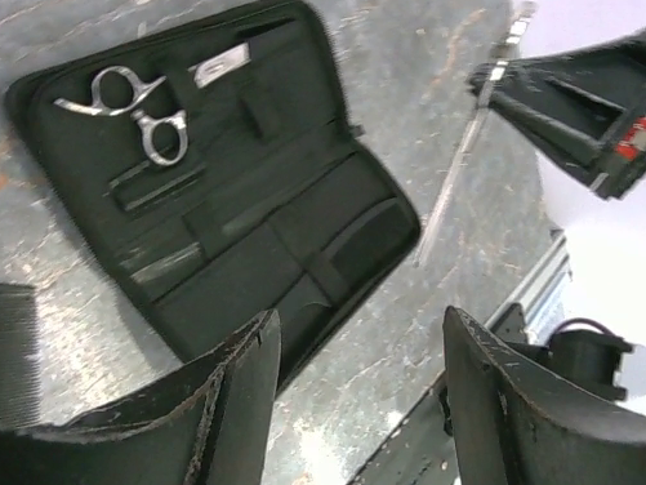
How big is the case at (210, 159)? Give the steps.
Real size: about 20.5 cm
Opposite edges: (150, 37), (308, 357)
Size in the image = sqrt((308 - 150)^2 + (357 - 37)^2) = 357 px
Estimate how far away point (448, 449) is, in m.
0.519
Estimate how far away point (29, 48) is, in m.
0.238
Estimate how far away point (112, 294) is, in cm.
26.8
